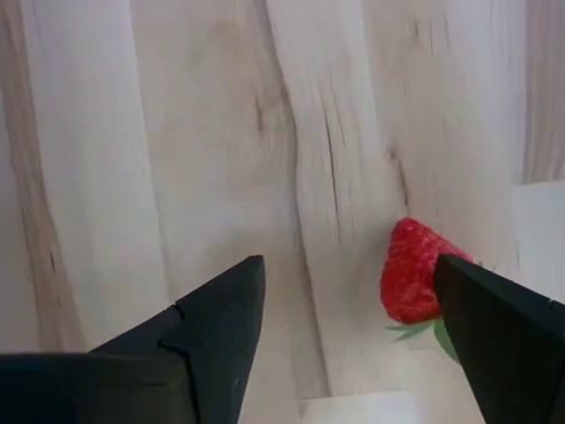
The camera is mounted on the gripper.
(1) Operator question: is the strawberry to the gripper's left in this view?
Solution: no
